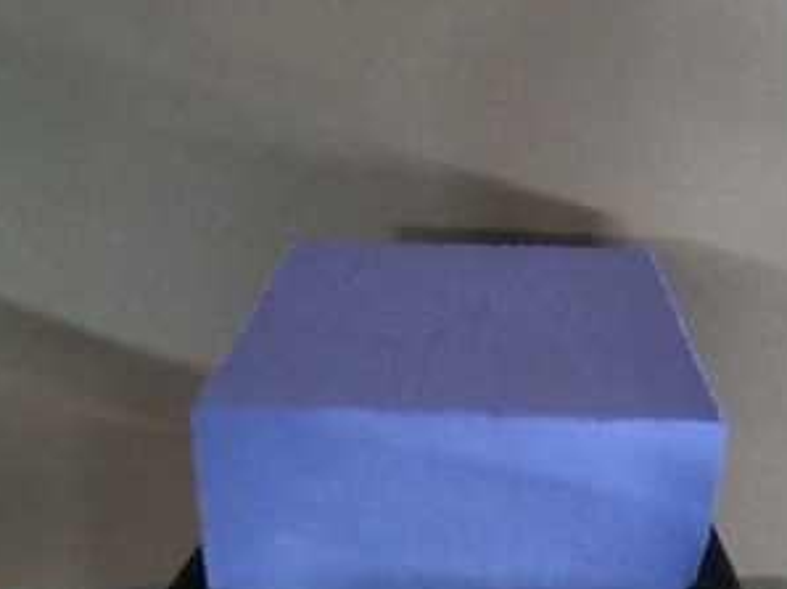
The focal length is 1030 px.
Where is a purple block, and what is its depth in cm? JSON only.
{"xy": [460, 439], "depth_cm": 11.2}
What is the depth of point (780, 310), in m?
0.185
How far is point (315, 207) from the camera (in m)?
0.192
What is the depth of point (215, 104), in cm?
18.8
